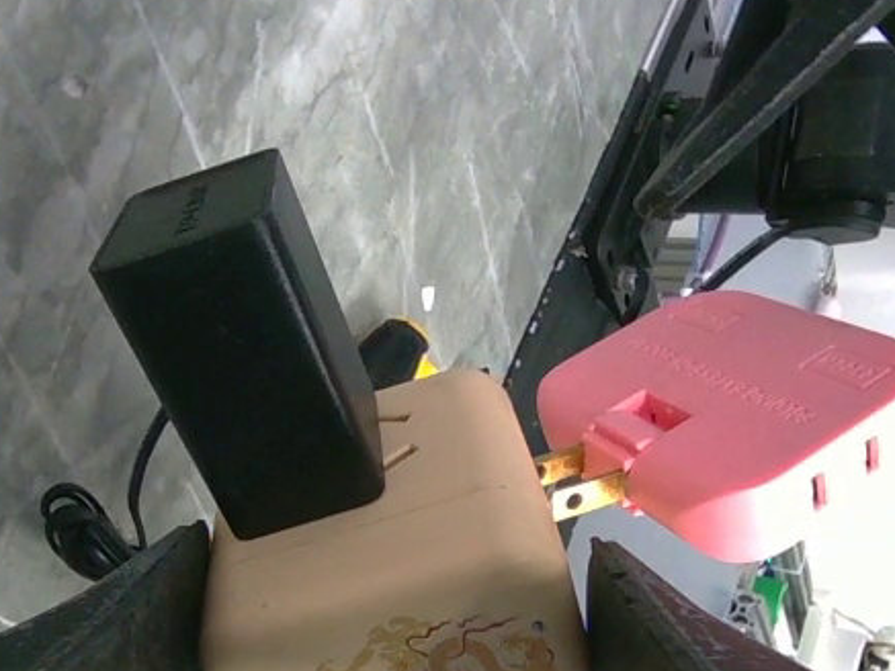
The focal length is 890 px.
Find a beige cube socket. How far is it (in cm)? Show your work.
Position in the image: (392, 627)
Endpoints: (204, 661), (565, 560)
Size in pixels = sqrt((565 - 204)^2 + (661 - 560)^2) = 375 px
Physical size: about 5.4 cm
Distance from the camera = focal length * physical size / size in pixels = 890 * 5.4 / 375 = 12.8 cm
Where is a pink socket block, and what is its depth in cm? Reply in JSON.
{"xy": [742, 401], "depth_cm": 16.2}
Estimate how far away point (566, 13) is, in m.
0.401
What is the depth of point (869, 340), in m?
0.165
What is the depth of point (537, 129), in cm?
39.7
